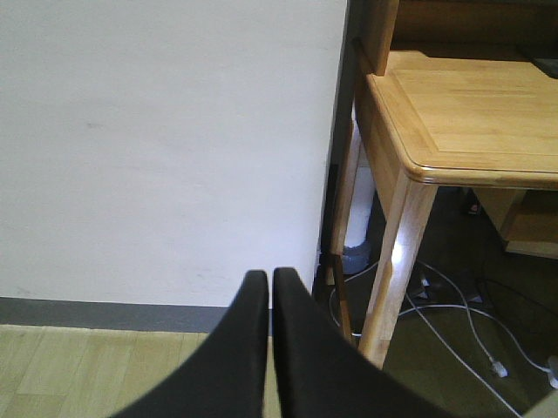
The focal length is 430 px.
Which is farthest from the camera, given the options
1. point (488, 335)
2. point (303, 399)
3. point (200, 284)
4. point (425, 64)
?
point (488, 335)

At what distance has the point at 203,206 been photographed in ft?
3.058

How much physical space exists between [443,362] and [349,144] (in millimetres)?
634

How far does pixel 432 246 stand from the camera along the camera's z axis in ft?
4.991

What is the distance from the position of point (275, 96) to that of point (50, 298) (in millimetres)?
811

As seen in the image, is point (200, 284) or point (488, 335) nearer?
point (200, 284)

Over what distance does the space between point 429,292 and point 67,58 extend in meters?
1.171

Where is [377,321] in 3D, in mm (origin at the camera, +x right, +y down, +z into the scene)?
(179, 220, 724)

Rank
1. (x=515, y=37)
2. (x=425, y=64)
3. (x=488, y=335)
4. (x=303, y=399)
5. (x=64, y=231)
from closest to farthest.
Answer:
(x=303, y=399) < (x=425, y=64) < (x=515, y=37) < (x=64, y=231) < (x=488, y=335)

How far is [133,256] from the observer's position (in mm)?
1028

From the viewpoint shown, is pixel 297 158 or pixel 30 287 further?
pixel 30 287

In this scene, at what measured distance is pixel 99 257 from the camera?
3.385 ft

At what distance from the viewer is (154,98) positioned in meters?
0.790

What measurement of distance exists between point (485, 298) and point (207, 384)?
146.4cm

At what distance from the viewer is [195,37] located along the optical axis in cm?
72.4

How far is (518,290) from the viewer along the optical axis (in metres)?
1.363

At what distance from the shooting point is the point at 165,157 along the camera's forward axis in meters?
0.862

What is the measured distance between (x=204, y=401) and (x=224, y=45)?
0.726 metres

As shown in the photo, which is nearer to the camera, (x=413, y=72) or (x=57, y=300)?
(x=413, y=72)

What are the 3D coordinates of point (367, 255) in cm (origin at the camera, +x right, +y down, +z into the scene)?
(30.8, 20.6, 136.2)

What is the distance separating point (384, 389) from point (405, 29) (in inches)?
38.12

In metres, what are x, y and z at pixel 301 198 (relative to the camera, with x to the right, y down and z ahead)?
(0.067, 0.016, 0.912)

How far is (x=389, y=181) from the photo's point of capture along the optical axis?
628 millimetres
